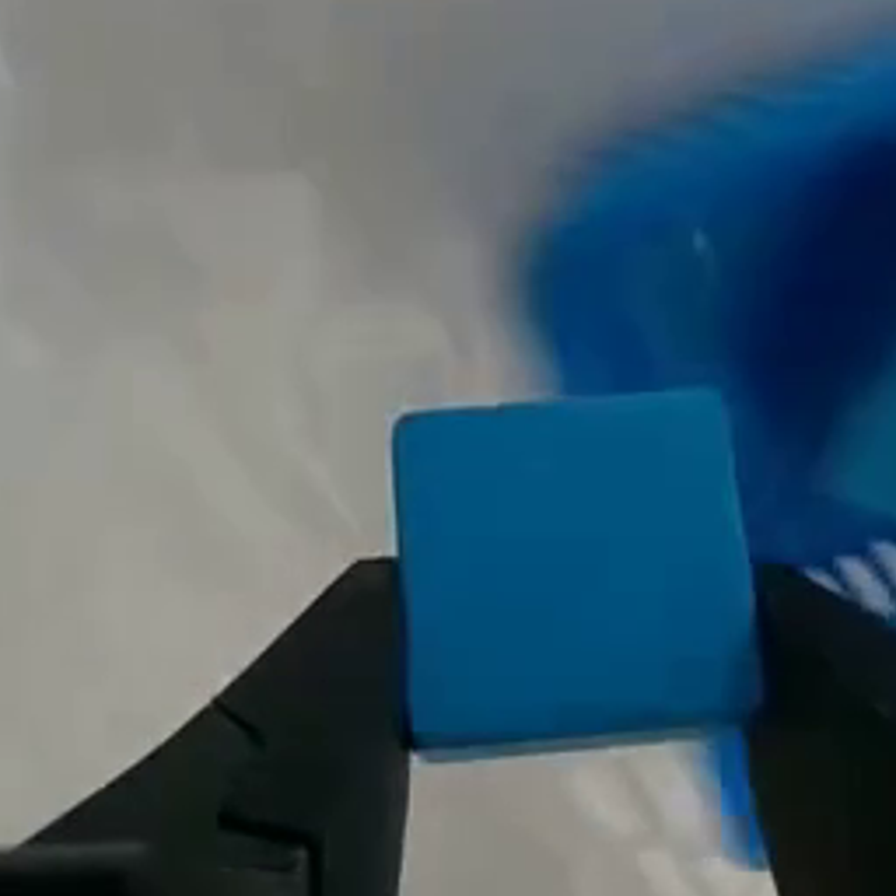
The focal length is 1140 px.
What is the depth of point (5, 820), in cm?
22.6
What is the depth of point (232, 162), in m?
0.176
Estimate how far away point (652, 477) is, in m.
0.095
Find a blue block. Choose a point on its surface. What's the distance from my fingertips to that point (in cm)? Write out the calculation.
Where the fingertips would meet: pixel (599, 620), depth ≈ 10.9 cm
Blue block: pixel (572, 530), depth ≈ 9.3 cm
Ahead = object depth − fingertip depth = 9.3 − 10.9 = -1.6 cm
Right of the fingertips ≈ -0.4 cm
Down from the fingertips ≈ -1.0 cm
Total distance = √(ahead² + right² + down²) = √((-1.6)² + (-0.4)² + (-1.0)²) = 1.9 cm
